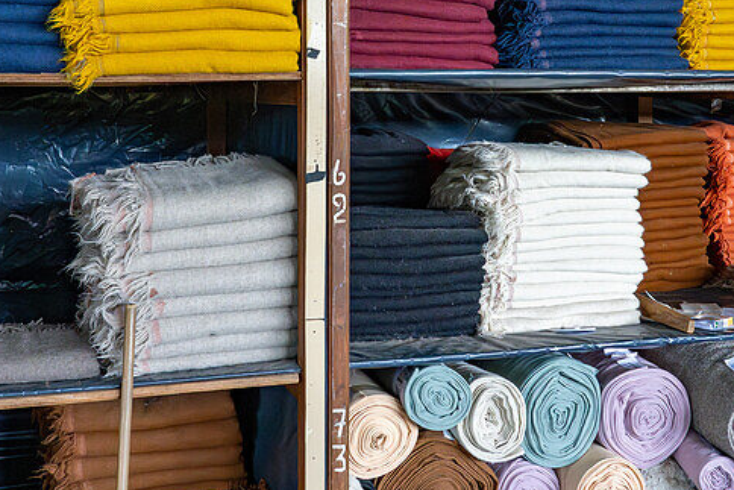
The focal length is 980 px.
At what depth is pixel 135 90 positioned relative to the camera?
8.56 ft

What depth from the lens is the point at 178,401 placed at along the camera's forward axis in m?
2.35

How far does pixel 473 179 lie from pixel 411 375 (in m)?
0.47

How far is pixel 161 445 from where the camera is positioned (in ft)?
7.62

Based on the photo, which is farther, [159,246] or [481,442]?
[481,442]

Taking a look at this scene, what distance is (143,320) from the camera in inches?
77.0

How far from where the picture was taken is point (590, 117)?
3.03 m

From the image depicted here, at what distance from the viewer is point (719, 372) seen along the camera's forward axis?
244 centimetres

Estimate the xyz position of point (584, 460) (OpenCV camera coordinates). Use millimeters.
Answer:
(514, 500, 2419)

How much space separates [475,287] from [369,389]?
339 mm

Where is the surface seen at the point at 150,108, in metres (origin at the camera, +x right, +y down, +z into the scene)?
(-0.59, -0.37, 2.64)

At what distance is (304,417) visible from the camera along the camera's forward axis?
2047 mm

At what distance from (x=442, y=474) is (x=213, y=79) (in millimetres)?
1065

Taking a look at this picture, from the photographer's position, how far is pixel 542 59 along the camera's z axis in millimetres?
2239

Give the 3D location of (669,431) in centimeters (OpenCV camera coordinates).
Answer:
(73, 44, 248)

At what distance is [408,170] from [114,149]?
0.82 m

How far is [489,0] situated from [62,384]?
4.03ft

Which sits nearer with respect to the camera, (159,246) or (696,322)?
(159,246)

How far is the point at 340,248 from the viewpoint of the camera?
79.3 inches

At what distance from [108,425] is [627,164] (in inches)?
52.6
